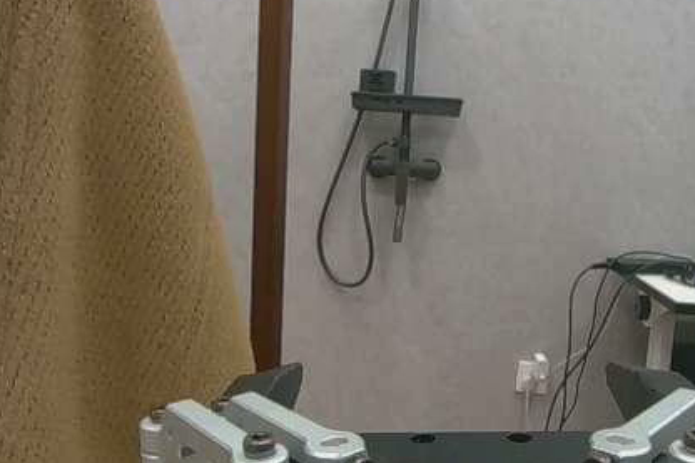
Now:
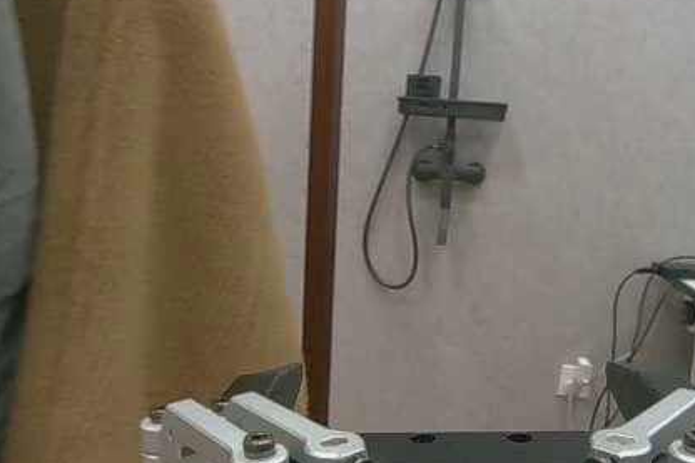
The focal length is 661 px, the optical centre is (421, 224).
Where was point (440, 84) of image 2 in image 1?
[394, 79]
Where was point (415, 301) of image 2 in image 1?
[371, 299]
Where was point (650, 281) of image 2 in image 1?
[605, 276]
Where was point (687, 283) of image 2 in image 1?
[641, 278]
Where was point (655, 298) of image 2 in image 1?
[610, 293]
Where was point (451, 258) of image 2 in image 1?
[408, 255]
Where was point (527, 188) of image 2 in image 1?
[482, 184]
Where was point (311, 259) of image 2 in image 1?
[258, 258]
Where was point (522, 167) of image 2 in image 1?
[477, 163]
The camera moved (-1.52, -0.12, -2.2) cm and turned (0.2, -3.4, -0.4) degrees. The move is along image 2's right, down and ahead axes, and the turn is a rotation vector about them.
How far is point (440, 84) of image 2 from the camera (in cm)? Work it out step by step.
In image 1: (394, 79)
Lens distortion: small
Corrected for the turn = (394, 79) rotated by (-0.2, 3.4, 0.4) degrees = (434, 81)
Disparity in x = 434 - 440 = -6 px, too small to triangulate
Depth by eye ≈ 171.4 cm
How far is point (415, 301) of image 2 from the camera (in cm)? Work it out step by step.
In image 1: (371, 299)
Lens distortion: small
Corrected for the turn = (371, 299) rotated by (-0.2, 3.4, 0.4) degrees = (410, 301)
Disparity in x = 410 - 415 = -5 px, too small to triangulate
Depth by eye ≈ 185.5 cm
